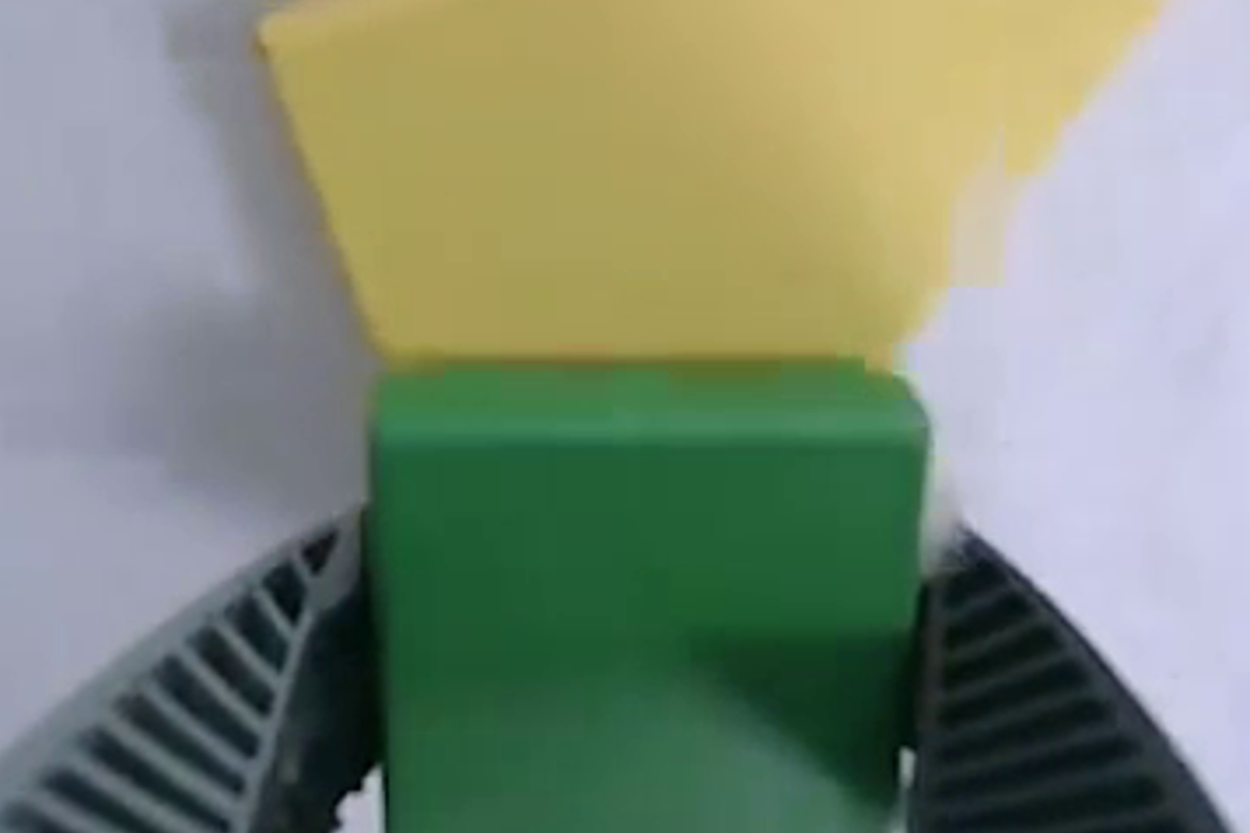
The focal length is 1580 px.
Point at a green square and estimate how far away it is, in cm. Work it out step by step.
Location: (646, 568)
Edges: (380, 627), (912, 620)
Span in pixels = √((912 − 380)² + (627 − 620)²) = 532 px
Physical span ≈ 3.5 cm
Distance = focal length × physical span / span in pixels = 1580 × 3.5 / 532 = 10.4 cm
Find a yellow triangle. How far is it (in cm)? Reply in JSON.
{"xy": [698, 120], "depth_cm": 10.2}
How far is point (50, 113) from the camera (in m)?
0.108
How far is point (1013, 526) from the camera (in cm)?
12.1
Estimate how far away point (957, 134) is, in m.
0.103
